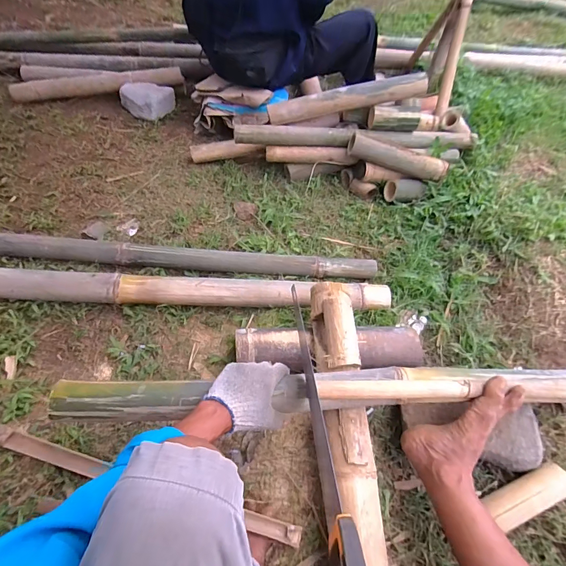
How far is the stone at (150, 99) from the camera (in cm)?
145.9
